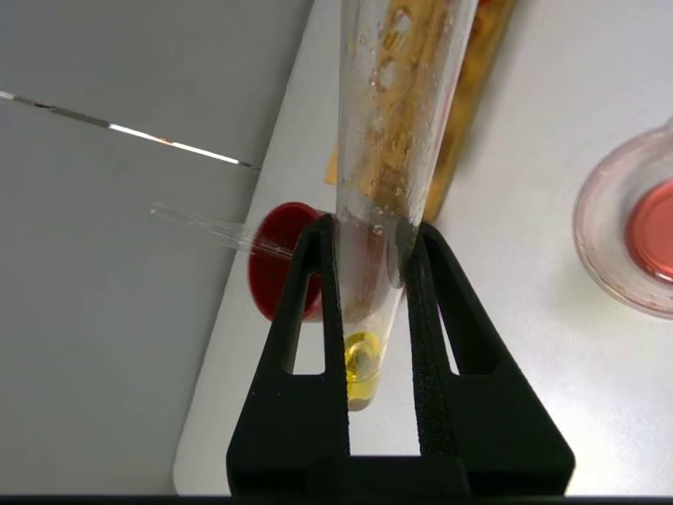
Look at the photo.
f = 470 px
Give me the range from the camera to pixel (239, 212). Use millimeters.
493 millimeters

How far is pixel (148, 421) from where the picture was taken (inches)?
20.0 inches

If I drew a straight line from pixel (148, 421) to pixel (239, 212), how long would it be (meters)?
0.251 meters

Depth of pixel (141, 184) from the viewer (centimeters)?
41.2 centimeters

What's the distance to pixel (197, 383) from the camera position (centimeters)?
52.8 centimeters

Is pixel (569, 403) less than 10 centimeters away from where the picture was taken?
no

